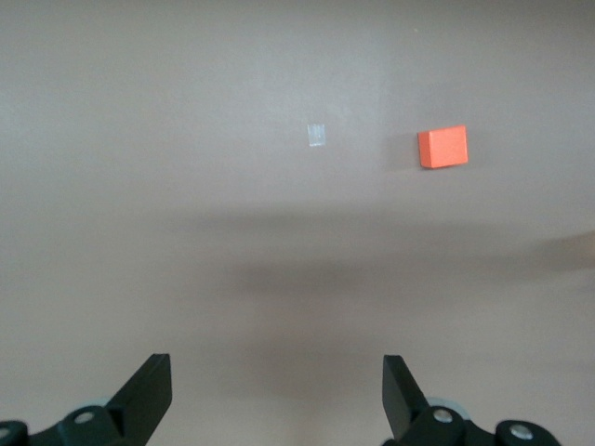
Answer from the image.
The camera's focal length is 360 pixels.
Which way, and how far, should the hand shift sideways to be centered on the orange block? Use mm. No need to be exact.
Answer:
Just about 202 mm right.
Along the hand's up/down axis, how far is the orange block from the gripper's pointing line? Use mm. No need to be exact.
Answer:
Target offset 142 mm up.
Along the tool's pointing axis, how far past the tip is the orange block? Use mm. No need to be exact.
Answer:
The orange block is 333 mm ahead.
